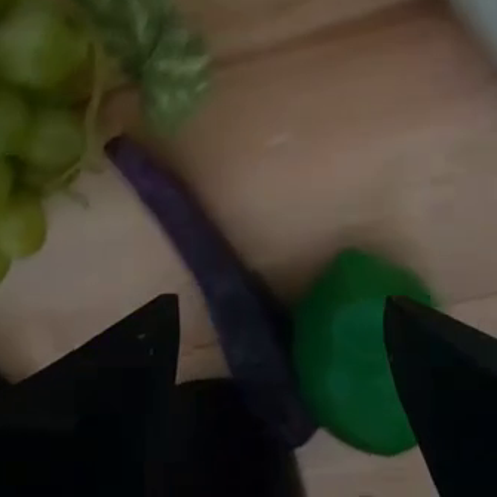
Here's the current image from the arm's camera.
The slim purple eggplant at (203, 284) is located 10 centimetres from the end effector's fingertips.
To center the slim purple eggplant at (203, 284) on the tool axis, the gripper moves 3 centimetres to the left and 4 centimetres down.
